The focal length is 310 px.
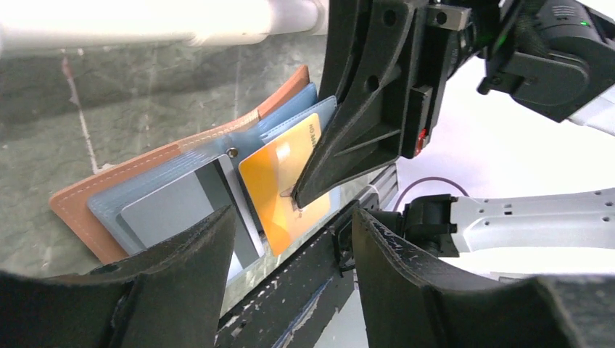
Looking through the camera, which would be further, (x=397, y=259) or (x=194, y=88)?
(x=194, y=88)

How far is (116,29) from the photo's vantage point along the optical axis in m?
0.12

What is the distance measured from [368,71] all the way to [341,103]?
23 millimetres

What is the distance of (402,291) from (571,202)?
0.40 meters

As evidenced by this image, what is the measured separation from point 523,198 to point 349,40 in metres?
0.35

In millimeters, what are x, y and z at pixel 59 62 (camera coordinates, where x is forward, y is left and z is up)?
(152, 121, 56)

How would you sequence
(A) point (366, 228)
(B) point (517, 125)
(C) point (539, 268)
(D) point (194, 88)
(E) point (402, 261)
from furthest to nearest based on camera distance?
1. (C) point (539, 268)
2. (B) point (517, 125)
3. (D) point (194, 88)
4. (A) point (366, 228)
5. (E) point (402, 261)

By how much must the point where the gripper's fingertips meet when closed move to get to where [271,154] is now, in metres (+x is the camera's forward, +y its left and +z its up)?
(0.009, 0.012, 0.029)

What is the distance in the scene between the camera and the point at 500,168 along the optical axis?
64.1cm

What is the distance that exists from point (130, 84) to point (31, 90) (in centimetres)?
4.9

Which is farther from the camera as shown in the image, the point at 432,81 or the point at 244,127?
the point at 432,81

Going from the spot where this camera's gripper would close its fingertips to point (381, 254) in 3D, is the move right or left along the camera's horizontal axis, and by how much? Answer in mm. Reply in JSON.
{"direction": "right", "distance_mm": 28}

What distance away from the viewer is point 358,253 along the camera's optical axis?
0.422 ft

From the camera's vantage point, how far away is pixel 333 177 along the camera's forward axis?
0.645 ft

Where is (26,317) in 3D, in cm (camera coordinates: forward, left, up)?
(4.2, 3.8, -1.9)

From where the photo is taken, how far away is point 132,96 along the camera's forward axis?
18.4 centimetres

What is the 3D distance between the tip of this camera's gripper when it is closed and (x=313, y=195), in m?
0.04

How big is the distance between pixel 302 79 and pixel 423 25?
0.230 ft

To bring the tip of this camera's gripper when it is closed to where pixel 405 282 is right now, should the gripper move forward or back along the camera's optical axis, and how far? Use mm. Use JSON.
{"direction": "back", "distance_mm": 79}

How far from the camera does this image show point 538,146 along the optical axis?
0.59 metres

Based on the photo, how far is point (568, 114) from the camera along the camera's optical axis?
232mm

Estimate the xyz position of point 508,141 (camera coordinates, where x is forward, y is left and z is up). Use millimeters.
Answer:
(620, -402, 68)

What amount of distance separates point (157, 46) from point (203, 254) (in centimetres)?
16.0

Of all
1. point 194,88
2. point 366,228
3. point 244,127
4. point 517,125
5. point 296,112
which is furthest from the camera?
point 517,125

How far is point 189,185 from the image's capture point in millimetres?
152

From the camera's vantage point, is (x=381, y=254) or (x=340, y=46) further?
(x=340, y=46)

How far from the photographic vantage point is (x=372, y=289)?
0.336 feet
